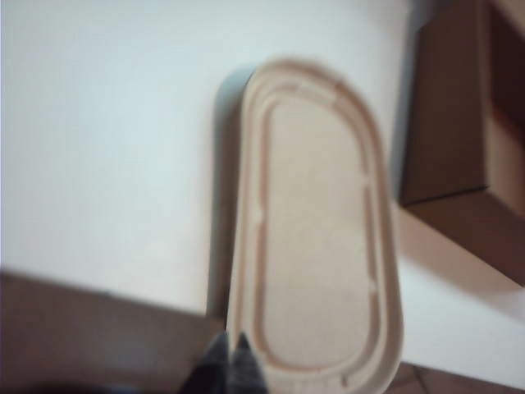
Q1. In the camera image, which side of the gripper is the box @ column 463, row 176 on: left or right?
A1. right

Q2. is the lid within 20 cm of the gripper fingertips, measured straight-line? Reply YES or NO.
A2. YES

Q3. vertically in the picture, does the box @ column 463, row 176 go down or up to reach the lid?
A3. down

